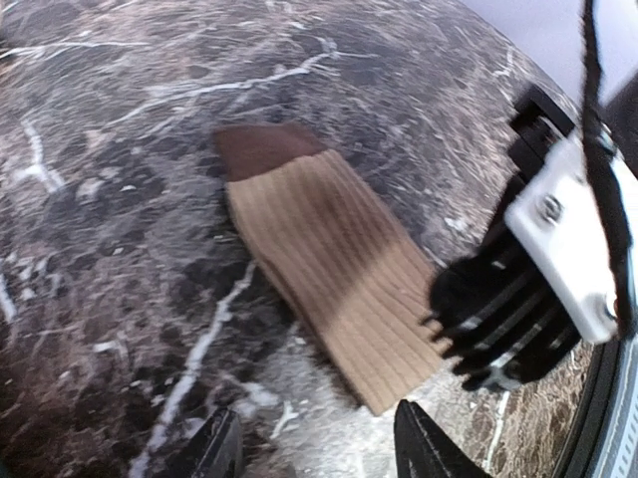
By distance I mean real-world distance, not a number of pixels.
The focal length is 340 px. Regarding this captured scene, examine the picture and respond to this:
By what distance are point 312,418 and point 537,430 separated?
15.6 centimetres

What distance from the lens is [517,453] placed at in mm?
157

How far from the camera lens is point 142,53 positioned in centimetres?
20.3

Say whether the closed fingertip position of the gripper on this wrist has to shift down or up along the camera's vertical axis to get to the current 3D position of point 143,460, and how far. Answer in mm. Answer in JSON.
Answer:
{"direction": "down", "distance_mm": 42}

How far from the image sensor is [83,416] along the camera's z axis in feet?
0.37

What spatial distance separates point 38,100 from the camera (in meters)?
0.17

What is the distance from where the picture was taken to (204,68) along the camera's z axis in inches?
8.32

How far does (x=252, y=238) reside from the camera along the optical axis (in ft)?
0.54

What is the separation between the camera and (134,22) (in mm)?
217

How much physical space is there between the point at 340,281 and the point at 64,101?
20.7 cm

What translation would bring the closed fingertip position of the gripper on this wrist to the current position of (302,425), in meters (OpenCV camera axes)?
(-0.006, 0.031, 0.048)

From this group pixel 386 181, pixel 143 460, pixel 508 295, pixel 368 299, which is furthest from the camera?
pixel 386 181

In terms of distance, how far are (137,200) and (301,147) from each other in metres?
0.10

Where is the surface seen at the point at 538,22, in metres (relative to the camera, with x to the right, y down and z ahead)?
(0.389, -0.373, 0.411)

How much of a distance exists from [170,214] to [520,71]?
0.49m

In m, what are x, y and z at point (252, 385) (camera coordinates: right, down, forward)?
(-0.026, 0.064, 0.140)

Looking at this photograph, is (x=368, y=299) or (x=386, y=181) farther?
(x=386, y=181)

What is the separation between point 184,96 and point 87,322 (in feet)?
0.48

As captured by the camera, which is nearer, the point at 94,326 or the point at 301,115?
the point at 94,326

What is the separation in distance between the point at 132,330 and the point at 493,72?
44.4cm

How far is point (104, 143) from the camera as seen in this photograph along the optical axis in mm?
167

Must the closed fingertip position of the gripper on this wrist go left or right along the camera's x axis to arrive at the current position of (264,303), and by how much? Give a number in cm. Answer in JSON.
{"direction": "left", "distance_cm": 2.4}

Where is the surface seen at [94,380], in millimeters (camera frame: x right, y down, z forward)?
(-94, 61, 120)

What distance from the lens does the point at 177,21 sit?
9.00 inches

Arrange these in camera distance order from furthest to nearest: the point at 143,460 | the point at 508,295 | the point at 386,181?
1. the point at 386,181
2. the point at 143,460
3. the point at 508,295

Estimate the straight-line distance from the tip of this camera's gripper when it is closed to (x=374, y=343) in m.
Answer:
0.07

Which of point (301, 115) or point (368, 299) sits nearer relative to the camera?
point (368, 299)
